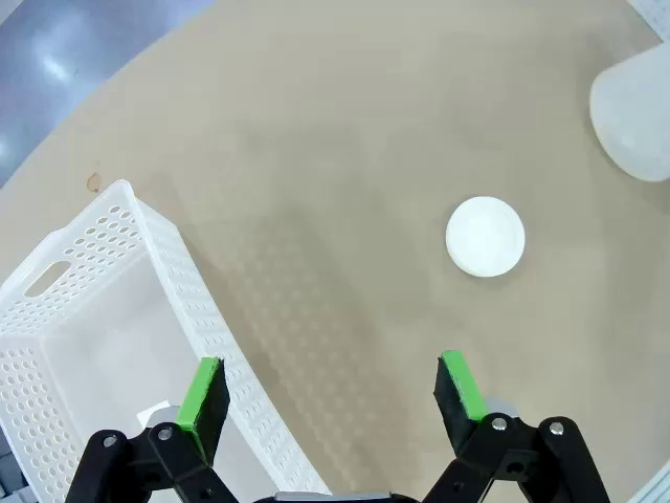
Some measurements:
Which is more close to camera, the spot at (412,440) or the spot at (288,471)? The spot at (288,471).
Estimate depth: the spot at (65,283). 9.3 inches.
Tell me whether the spot at (199,422) is closer to the camera than the spot at (46,483). (Y/N) Y.
How far is the spot at (619,124) located from the spot at (199,422)? 12.7 inches.
